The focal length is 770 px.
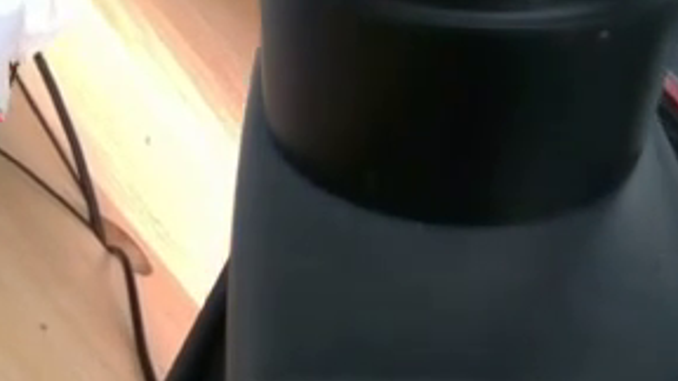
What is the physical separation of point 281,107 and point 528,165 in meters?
0.021

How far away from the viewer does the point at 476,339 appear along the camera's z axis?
5.6cm

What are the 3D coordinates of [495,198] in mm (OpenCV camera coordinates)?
(13, 1, 63)

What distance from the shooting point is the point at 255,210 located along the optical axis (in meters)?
0.066

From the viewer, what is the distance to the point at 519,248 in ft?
0.206

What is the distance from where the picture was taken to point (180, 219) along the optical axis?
18.35 inches

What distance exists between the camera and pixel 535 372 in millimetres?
54

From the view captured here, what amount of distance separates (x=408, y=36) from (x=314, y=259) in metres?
0.019

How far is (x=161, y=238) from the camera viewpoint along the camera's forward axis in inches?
18.35

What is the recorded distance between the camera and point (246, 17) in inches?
18.48

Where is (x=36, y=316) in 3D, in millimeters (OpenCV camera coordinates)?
(-119, 50, 300)

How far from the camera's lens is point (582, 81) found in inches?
2.29

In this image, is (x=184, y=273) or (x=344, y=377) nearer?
(x=344, y=377)

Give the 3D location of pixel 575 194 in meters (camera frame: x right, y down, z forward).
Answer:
(0.020, 0.000, 0.065)

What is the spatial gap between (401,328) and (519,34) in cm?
2.3

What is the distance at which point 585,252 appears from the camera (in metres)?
0.062

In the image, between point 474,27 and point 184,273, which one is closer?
point 474,27

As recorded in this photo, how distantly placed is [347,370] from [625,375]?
0.020 m
